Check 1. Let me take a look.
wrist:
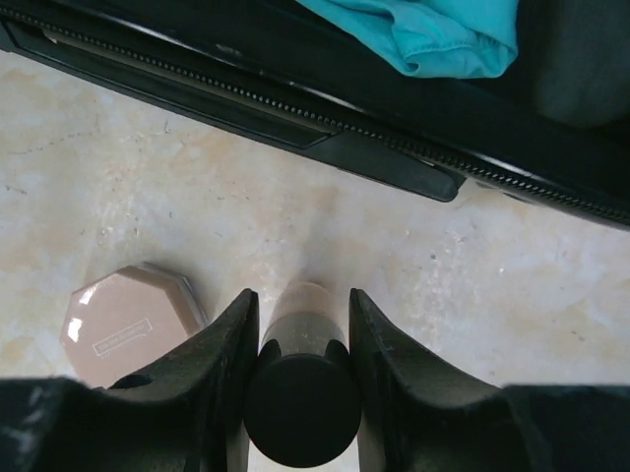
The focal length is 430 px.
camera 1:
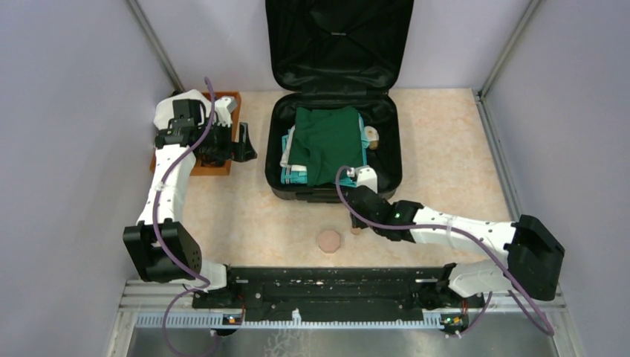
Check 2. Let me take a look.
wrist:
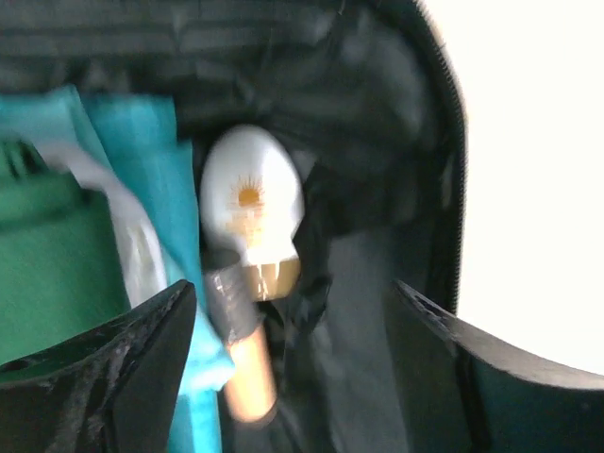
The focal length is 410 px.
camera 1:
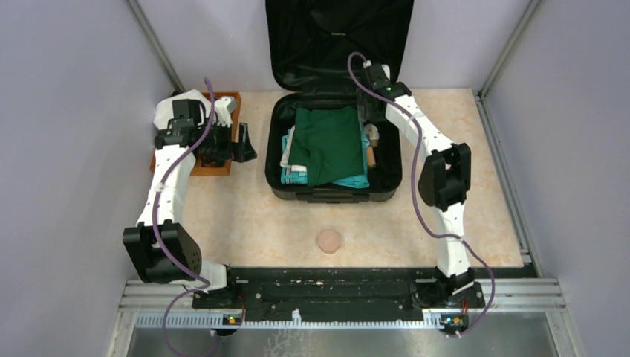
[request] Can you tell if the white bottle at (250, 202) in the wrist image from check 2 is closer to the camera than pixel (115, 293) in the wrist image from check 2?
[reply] No
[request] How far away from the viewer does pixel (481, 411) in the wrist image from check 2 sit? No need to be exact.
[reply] 0.07 metres
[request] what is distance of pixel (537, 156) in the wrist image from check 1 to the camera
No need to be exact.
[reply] 0.12 metres
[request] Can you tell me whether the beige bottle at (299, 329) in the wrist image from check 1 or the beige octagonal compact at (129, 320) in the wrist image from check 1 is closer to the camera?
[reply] The beige bottle
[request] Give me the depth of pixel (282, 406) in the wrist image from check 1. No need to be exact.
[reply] 0.10 metres
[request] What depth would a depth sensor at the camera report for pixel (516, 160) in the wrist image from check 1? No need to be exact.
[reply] 0.12 metres
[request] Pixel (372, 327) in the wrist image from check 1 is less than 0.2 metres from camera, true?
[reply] Yes
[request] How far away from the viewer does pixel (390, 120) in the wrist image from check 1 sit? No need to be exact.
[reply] 0.12 metres
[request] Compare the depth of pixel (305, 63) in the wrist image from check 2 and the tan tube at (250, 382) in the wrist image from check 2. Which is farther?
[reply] The tan tube at (250, 382) in the wrist image from check 2
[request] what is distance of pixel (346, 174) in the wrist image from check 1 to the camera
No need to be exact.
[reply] 0.22 metres
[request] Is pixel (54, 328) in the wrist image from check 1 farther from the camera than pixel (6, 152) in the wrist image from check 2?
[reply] Yes
